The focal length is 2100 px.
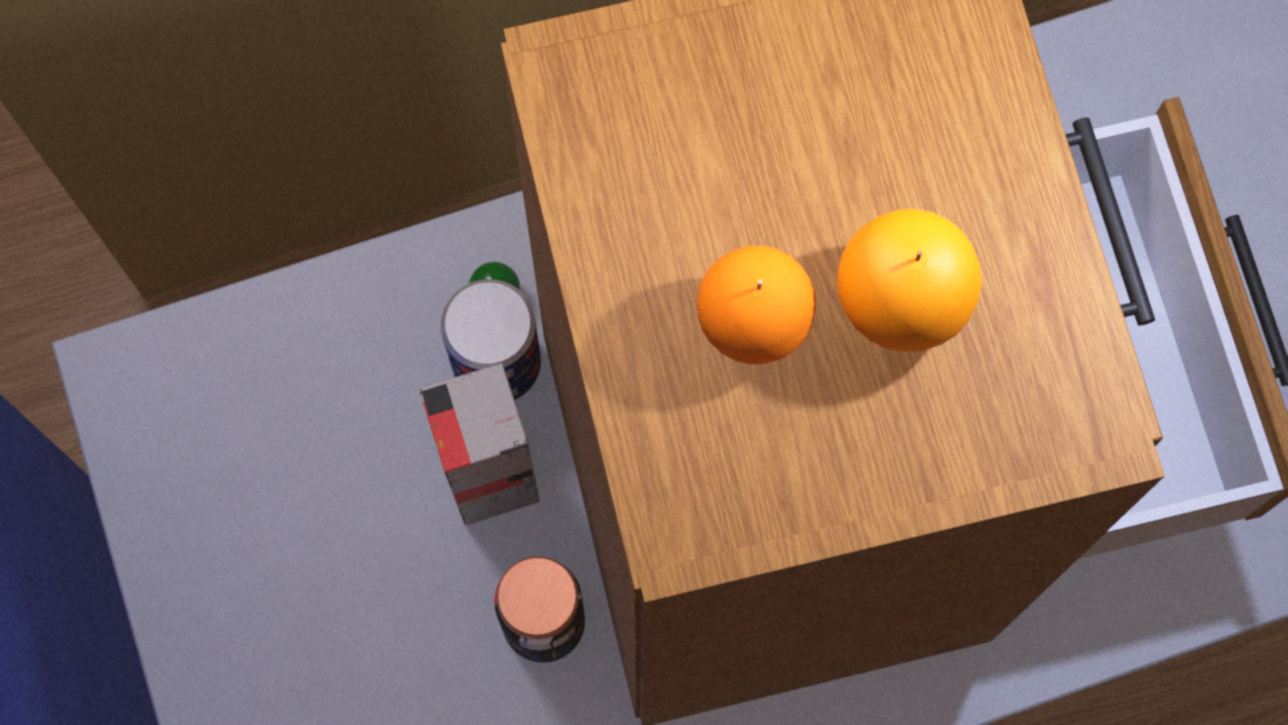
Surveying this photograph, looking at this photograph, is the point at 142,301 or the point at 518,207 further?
the point at 142,301

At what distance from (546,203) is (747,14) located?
162 mm

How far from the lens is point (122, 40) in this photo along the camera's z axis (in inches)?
75.85

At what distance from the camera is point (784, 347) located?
1.101m

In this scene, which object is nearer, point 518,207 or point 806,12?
point 806,12

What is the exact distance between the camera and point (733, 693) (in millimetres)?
1583

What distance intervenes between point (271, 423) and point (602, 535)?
404mm

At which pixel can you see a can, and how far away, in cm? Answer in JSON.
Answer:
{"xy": [492, 333], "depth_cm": 162.8}

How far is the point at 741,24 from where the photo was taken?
3.927ft

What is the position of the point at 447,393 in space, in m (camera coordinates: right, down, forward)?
(-0.144, 0.023, 1.533)

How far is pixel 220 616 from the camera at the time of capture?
1.676 metres

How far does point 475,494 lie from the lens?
1.608 meters

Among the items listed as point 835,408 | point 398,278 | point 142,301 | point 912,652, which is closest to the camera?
point 835,408

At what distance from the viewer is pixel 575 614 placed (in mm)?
1570

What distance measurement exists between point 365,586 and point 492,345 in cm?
22.8

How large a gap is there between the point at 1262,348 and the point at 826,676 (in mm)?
421

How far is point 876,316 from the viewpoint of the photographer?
3.581ft

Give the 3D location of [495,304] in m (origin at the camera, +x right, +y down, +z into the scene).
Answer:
(-0.116, -0.045, 1.635)
